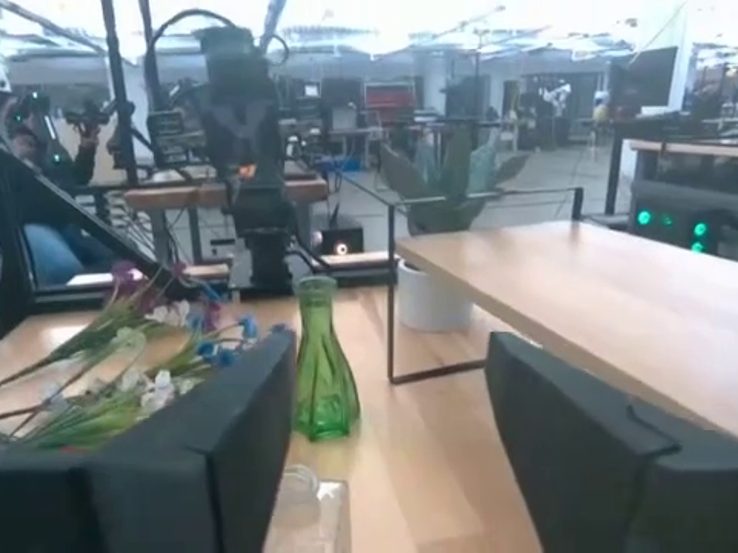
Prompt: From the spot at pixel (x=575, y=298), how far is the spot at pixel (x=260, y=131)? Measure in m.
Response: 0.338 m

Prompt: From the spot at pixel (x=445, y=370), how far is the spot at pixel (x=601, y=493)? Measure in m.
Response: 0.457 m

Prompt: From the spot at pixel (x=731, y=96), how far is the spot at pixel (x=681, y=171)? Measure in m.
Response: 0.581 m

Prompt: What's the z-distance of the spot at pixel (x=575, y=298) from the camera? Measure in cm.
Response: 31.3 cm

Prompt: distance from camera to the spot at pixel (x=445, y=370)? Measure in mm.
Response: 517 mm

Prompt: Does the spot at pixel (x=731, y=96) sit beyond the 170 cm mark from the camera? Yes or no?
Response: yes

